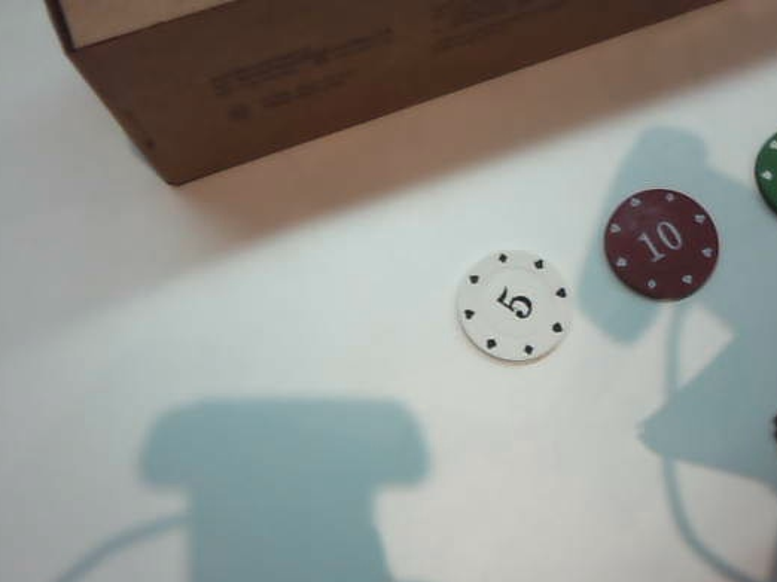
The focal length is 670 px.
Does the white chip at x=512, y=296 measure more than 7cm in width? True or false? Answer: false
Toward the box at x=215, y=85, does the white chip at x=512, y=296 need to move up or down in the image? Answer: up
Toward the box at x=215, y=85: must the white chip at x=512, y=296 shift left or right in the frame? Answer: left
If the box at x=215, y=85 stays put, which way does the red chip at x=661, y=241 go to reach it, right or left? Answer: left
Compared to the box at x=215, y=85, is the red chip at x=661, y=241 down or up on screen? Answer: down
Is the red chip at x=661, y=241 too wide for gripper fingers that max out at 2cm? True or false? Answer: true
